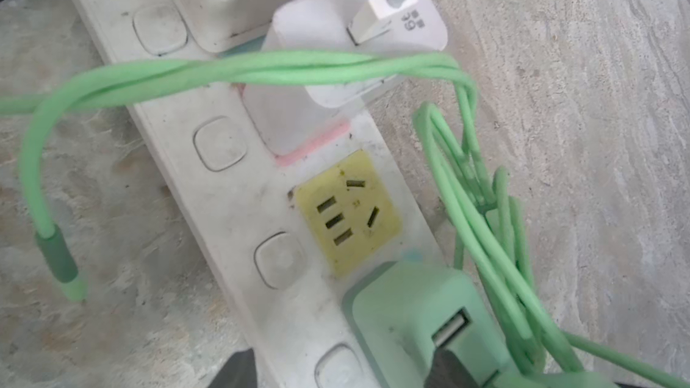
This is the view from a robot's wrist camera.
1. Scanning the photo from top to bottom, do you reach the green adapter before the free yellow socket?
no
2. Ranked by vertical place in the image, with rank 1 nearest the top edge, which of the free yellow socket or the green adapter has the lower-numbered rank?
the free yellow socket
